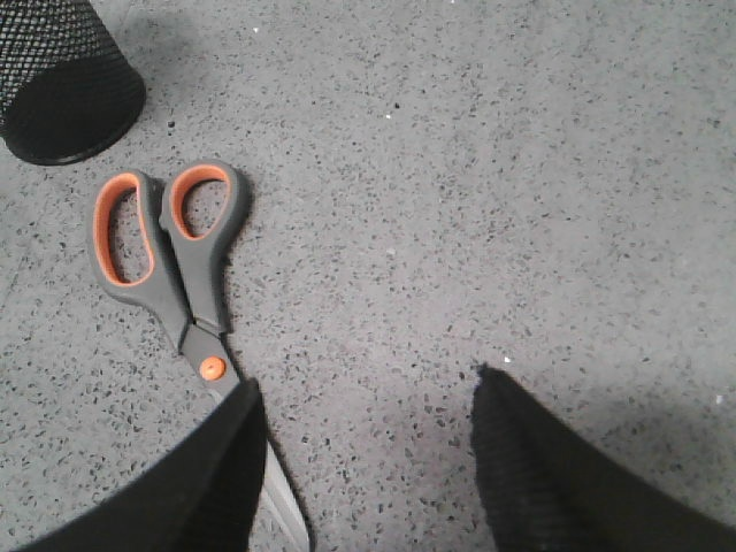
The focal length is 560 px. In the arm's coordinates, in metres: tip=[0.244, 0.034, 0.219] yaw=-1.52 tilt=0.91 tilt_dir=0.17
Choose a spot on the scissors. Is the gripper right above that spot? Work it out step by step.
Scissors: at (179, 288)
Going straight down, the gripper lands at: (420, 497)
Offset right in the picture ≈ -0.100 m
Offset up in the picture ≈ 0.090 m
Picture right, in the arm's axes = (cos(yaw), sin(yaw)) = (cos(-1.52), sin(-1.52)) = (0.051, -0.999)
Picture up, in the arm's axes = (-sin(yaw), cos(yaw)) = (0.999, 0.051)
Move = offset right × picture right + offset up × picture up = -0.100 × (0.051, -0.999) + 0.090 × (0.999, 0.051) = (0.085, 0.104) m
Target = tip + move = (0.244, 0.034) + (0.085, 0.104) = (0.329, 0.138) m
Distance to move = √(0.085² + 0.104²) = 0.134 m
Lined up (within 0.02 m)? 0.134 ≥ 0.02, so no
